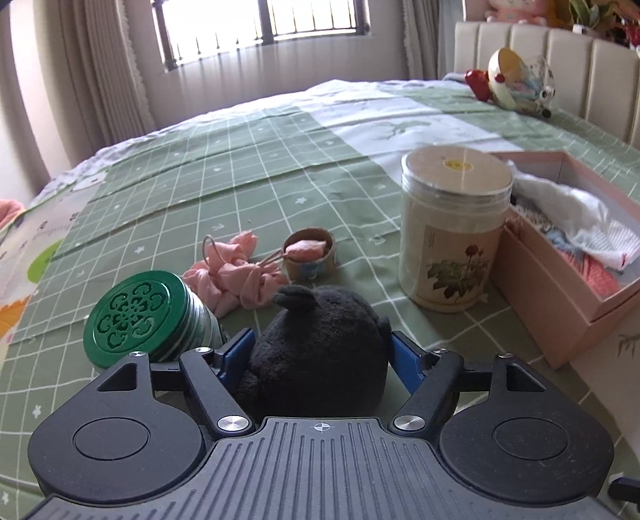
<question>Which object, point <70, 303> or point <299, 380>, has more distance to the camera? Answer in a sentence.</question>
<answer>It's point <70, 303>.</answer>
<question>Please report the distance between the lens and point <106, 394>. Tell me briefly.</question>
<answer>Maybe 6.1 cm.</answer>
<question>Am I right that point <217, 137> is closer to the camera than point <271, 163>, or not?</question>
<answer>nope</answer>
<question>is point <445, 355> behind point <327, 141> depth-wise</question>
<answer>nope</answer>
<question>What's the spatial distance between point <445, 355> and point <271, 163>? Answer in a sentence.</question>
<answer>They're about 42.0 cm apart.</answer>
